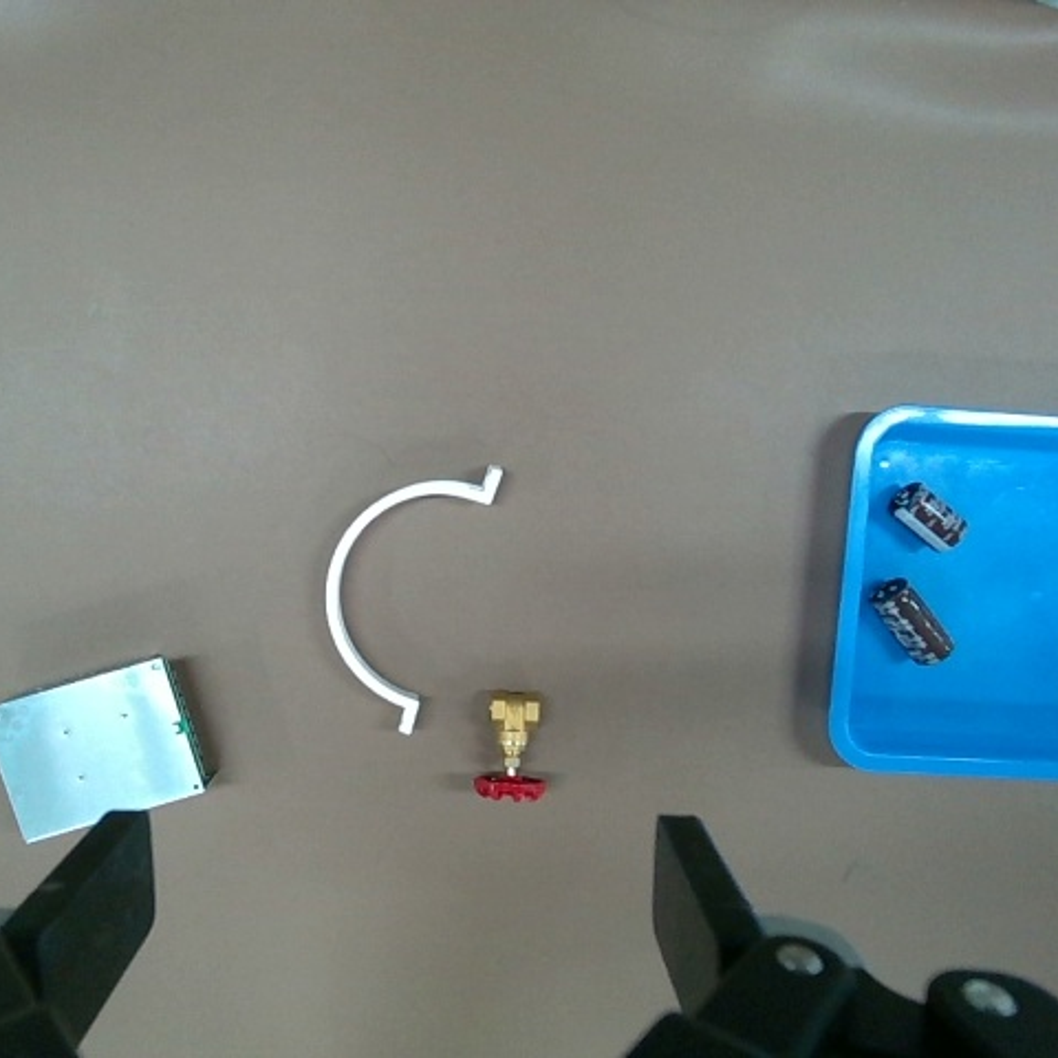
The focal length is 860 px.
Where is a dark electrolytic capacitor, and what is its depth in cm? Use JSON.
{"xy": [913, 622], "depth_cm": 60.5}
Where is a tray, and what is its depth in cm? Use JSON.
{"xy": [1039, 483], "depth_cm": 63.1}
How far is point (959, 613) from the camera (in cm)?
63.7
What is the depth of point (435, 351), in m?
0.607
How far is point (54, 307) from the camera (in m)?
0.592
